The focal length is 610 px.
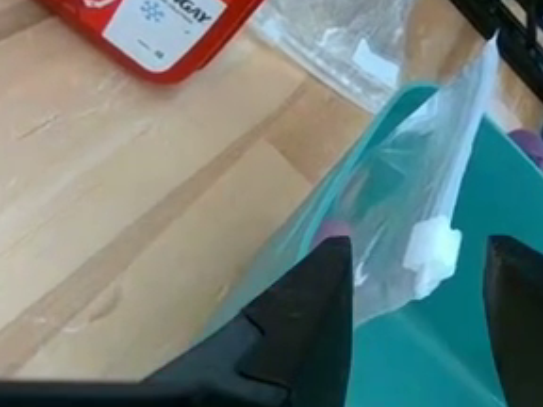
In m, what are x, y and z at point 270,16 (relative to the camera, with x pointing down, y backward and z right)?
(-0.129, -0.416, 0.000)

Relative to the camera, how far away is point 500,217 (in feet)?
0.990

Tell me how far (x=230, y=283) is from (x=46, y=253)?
0.088m

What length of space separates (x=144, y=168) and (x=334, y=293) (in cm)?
24.7

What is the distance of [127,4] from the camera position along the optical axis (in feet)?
0.981

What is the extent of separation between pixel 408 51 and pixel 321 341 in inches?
19.42

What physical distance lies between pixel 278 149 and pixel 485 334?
0.538 ft

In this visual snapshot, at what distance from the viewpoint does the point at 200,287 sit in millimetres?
304

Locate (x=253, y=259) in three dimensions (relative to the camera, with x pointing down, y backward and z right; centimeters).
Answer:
(2.9, -32.8, -0.8)

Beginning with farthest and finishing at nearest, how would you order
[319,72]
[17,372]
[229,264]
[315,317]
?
1. [319,72]
2. [229,264]
3. [17,372]
4. [315,317]

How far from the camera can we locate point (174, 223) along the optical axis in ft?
1.024

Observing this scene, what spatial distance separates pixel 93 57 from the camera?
1.085 ft

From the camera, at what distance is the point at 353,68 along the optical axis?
0.442 metres

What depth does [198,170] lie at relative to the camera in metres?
0.336

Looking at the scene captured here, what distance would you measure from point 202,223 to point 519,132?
1.041ft

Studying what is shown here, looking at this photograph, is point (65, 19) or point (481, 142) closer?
point (481, 142)

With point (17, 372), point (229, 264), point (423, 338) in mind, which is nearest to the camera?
point (17, 372)

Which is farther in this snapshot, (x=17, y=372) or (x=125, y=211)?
(x=125, y=211)

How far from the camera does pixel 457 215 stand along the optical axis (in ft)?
1.016

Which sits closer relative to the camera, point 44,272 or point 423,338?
point 44,272

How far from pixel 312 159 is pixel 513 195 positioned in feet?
0.447

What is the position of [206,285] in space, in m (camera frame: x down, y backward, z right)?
(0.039, -0.306, -0.030)

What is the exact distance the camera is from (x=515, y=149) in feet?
0.926
